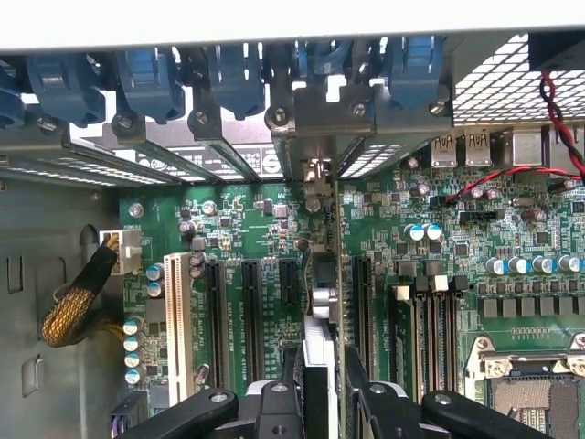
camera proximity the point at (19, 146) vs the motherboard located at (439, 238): The point at (19, 146)
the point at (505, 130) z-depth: 176 millimetres
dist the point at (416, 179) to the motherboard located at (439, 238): 36 millimetres
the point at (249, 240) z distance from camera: 204 millimetres
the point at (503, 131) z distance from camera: 178 millimetres
